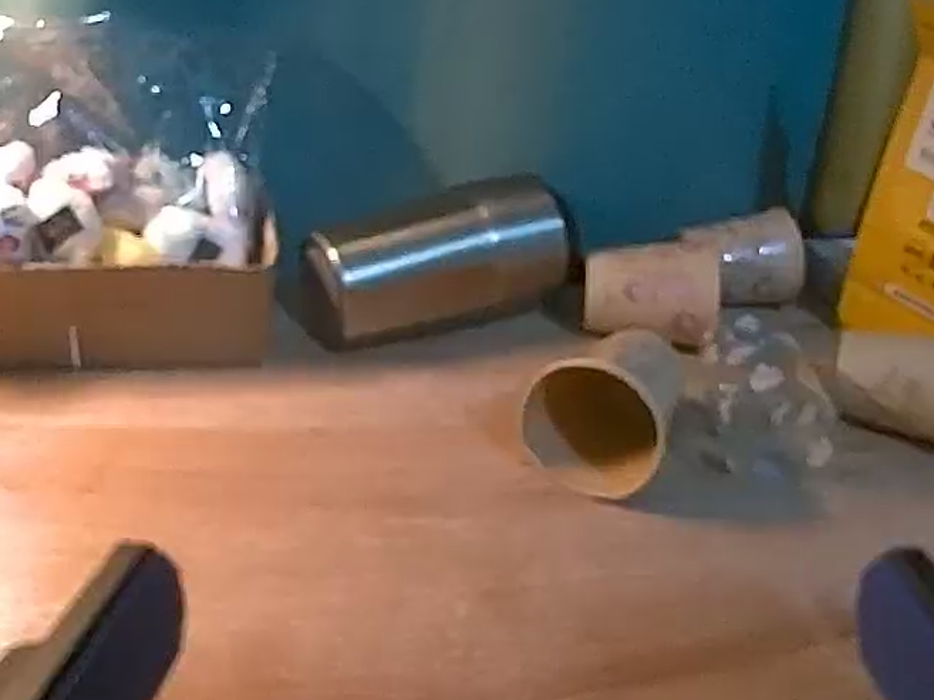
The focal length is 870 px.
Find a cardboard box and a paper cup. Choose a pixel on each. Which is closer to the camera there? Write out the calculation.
Cardboard box: pixel (7, 315), depth ≈ 40.2 cm
Paper cup: pixel (592, 423), depth ≈ 44.8 cm
Depths: 40.2 < 44.8
Closer to the camera: cardboard box
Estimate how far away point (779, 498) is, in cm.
43.8
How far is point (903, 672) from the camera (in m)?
0.095
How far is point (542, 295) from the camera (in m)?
0.555
